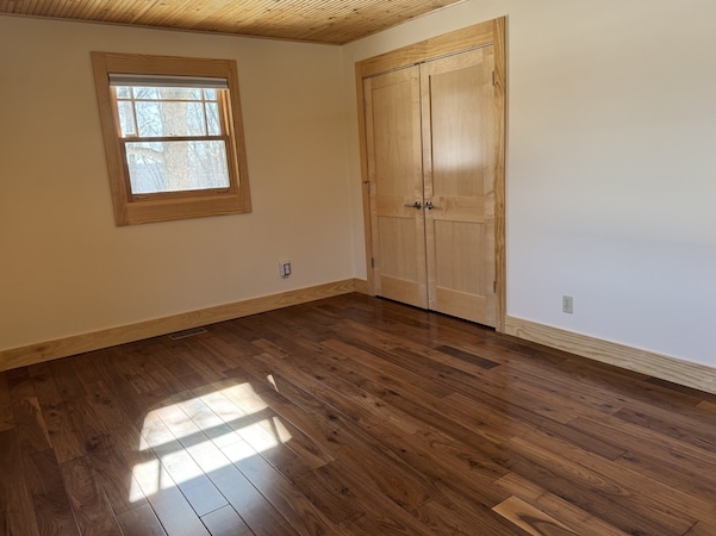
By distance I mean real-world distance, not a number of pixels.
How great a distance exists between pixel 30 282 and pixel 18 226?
1.30 ft

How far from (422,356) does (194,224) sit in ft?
7.16

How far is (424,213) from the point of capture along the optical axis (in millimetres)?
4271

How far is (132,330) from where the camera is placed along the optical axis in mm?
4085

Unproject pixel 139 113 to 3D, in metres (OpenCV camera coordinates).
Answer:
(-1.68, -1.19, 3.99)

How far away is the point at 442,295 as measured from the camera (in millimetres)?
4257

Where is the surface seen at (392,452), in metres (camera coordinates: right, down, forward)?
(0.16, 0.83, 2.33)

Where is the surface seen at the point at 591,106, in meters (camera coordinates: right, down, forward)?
(1.37, -0.94, 2.98)

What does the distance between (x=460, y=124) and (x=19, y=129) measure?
10.1 ft

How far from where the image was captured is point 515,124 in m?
3.42

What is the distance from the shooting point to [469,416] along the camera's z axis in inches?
102

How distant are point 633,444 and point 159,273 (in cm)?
347

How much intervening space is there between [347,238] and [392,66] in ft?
5.55

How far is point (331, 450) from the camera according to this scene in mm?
2372

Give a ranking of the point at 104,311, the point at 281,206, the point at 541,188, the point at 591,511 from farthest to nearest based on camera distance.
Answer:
the point at 281,206 > the point at 104,311 > the point at 541,188 > the point at 591,511

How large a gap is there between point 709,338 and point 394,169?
2675 mm

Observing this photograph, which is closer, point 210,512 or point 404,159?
point 210,512

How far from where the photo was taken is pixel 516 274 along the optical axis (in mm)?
3605

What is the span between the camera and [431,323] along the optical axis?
13.5 feet

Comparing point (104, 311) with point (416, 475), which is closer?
point (416, 475)

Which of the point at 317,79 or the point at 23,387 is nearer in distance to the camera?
the point at 23,387

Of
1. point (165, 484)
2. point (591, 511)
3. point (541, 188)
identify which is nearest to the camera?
point (591, 511)

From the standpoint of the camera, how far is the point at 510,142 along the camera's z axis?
3469mm
